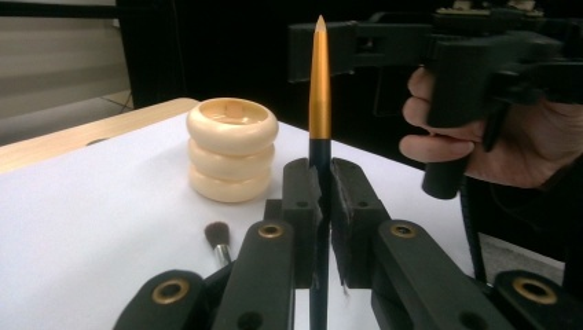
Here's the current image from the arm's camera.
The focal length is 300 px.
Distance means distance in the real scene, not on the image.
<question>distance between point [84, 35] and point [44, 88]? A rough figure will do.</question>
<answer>12 in.</answer>
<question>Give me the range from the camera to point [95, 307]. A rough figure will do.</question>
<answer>9 in.</answer>
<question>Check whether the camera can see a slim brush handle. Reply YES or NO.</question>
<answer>YES.</answer>
